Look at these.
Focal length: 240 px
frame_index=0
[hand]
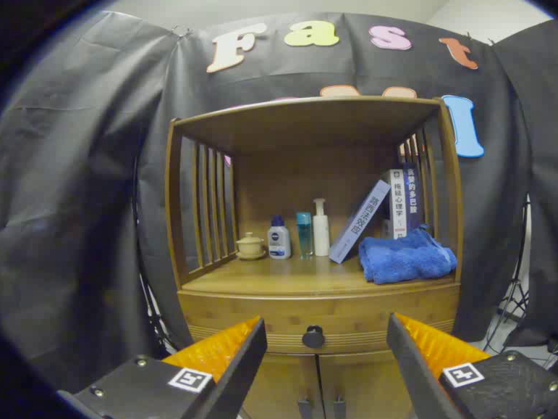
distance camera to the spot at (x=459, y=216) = 33.4 centimetres
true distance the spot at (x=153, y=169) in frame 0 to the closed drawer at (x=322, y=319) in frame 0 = 80.6 centimetres
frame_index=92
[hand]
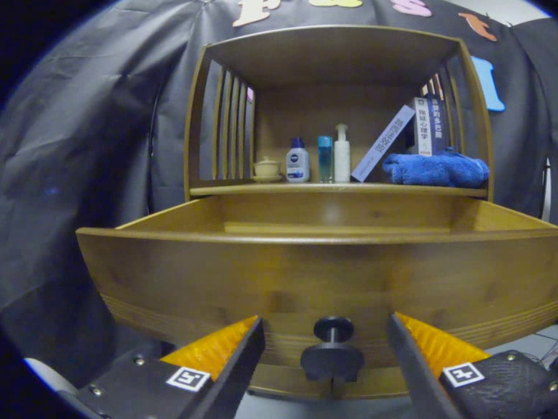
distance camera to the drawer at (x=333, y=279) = 13.3 centimetres
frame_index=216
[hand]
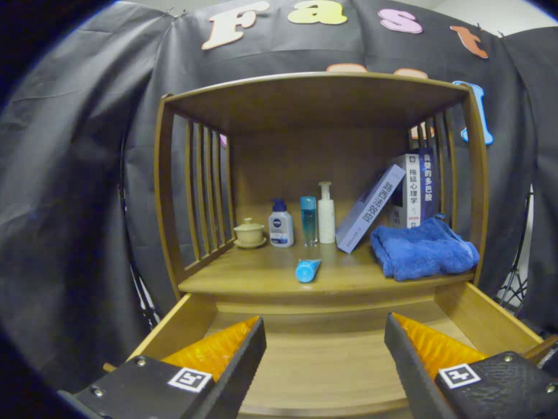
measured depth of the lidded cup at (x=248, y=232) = 63.7 centimetres
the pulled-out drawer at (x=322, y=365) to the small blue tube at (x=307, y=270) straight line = 19.6 centimetres
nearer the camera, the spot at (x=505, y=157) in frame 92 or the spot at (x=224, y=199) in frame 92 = The spot at (x=224, y=199) in frame 92
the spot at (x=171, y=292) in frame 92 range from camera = 16.6 centimetres
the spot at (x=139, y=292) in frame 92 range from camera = 17.8 centimetres
